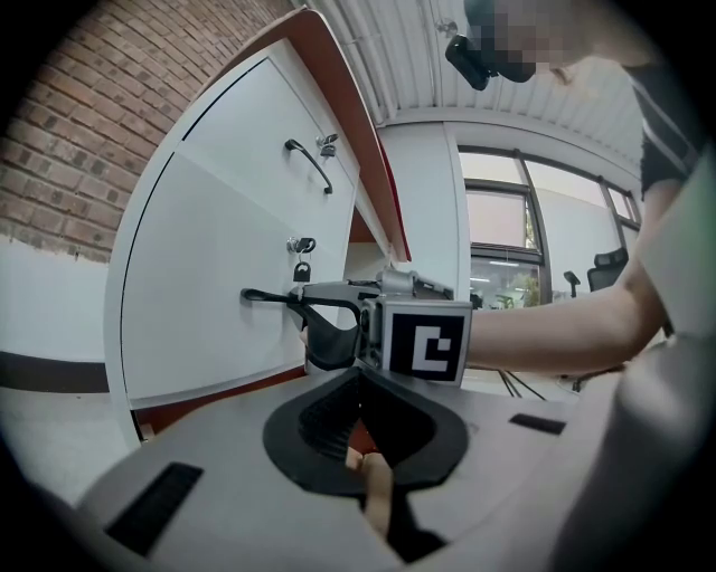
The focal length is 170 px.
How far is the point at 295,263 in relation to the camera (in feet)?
0.712

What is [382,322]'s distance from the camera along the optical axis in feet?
0.359

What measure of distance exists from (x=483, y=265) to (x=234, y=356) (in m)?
1.904

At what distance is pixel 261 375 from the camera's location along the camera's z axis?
0.552 ft

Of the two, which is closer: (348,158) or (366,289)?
(366,289)

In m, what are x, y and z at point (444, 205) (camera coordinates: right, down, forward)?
(0.803, -0.737, 1.343)

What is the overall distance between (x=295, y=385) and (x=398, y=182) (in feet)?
6.138

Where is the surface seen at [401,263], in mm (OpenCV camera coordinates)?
(379, -194, 1383)

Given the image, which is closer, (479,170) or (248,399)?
(248,399)

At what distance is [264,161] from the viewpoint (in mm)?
145

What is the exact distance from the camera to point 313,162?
0.197 meters

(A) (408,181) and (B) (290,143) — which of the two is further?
(A) (408,181)

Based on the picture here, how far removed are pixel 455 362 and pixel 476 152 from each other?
280.3 centimetres

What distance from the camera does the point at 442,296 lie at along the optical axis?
0.604 ft

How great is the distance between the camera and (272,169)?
15.7cm

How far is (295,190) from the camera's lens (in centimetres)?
19.8

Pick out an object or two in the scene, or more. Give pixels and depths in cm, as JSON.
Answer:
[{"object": "handle", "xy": [260, 296], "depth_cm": 15.1}]

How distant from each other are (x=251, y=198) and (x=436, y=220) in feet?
5.029
